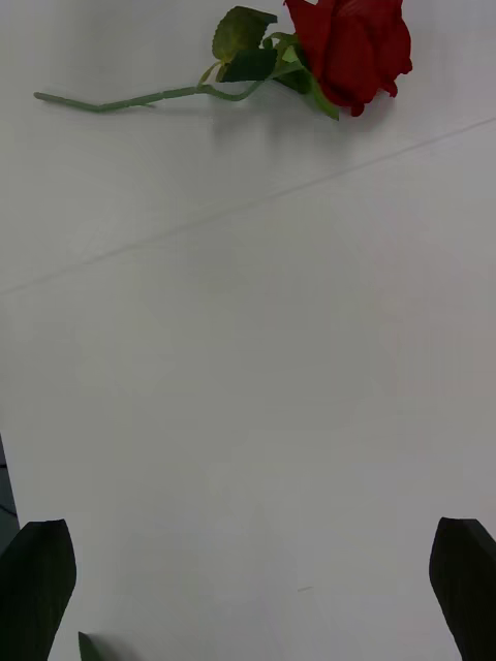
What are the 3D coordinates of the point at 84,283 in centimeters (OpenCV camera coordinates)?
(-13.4, -4.1, 34.4)

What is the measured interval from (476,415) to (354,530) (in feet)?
0.38

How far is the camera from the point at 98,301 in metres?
0.34

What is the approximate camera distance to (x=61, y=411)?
1.134 feet

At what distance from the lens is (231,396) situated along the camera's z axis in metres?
0.31

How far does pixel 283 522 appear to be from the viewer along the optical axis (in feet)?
0.98

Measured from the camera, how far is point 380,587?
282mm

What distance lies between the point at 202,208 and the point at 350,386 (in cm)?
17.8

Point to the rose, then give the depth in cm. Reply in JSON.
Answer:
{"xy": [346, 46], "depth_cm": 24.3}

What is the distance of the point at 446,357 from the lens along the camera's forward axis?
10.83 inches

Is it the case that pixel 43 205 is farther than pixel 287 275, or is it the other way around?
pixel 43 205

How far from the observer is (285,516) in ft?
0.98

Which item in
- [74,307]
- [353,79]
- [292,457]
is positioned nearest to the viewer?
[353,79]

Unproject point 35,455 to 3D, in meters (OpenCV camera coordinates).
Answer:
(-0.180, 0.108, 0.351)

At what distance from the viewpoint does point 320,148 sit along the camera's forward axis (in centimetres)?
29.9

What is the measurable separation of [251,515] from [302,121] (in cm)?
29.9

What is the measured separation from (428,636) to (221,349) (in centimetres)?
24.4

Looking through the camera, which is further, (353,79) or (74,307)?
(74,307)
